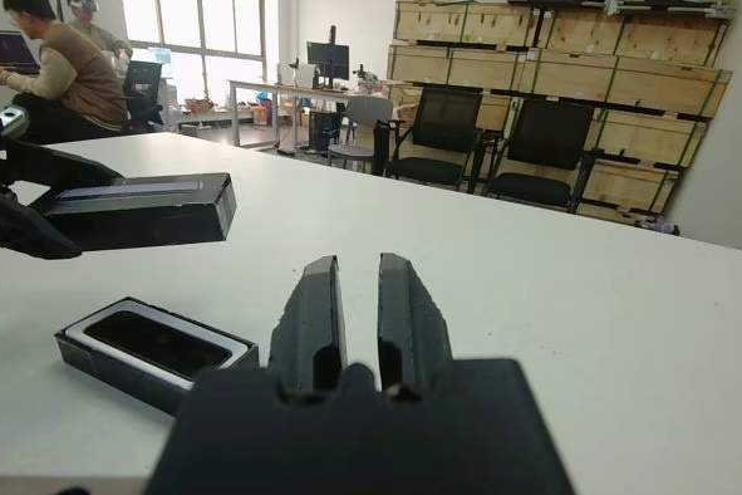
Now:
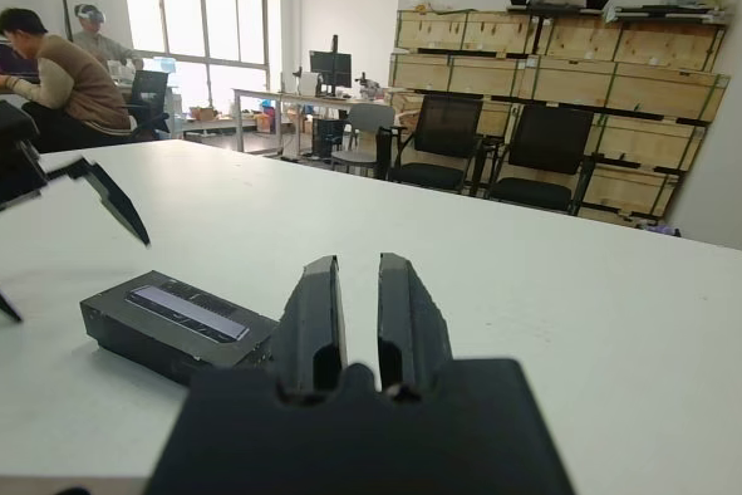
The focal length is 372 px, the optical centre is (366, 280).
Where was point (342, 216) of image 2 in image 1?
[340, 215]
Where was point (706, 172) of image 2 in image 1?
[706, 169]
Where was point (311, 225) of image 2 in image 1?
[309, 224]
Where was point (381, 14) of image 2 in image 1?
[379, 5]
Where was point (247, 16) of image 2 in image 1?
[244, 6]
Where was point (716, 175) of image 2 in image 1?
[716, 171]
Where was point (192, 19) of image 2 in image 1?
[188, 9]
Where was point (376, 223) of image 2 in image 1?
[375, 221]
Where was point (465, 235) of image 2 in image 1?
[467, 235]
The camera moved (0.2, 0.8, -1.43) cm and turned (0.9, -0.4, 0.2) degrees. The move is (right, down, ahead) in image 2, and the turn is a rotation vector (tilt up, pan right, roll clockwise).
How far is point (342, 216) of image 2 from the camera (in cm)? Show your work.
Match in image 1: (340, 215)
Lens distortion: small
Corrected for the turn = (340, 215) rotated by (-0.9, 0.4, -0.2) degrees = (342, 221)
Disparity in y = 221 - 216 = 5 px, too small to triangulate
Estimated depth ≈ 44.4 cm
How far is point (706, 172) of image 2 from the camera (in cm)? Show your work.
Match in image 1: (706, 169)
Lens distortion: small
Corrected for the turn = (706, 169) rotated by (-0.9, 0.4, -0.2) degrees = (709, 173)
Disparity in x = 709 - 706 = 3 px, too small to triangulate
Estimated depth ≈ 208.2 cm
